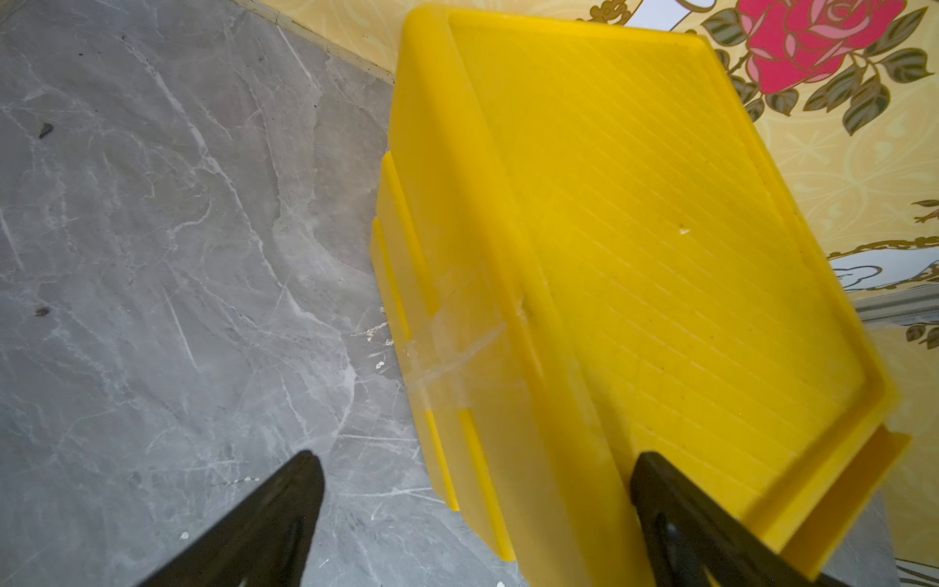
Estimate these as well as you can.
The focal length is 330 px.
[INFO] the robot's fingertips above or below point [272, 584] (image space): above
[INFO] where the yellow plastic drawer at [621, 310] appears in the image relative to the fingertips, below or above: above
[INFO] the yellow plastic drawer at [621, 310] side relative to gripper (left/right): right
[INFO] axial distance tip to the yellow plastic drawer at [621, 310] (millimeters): 36
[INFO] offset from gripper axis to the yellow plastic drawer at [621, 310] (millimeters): right 52 and up 29
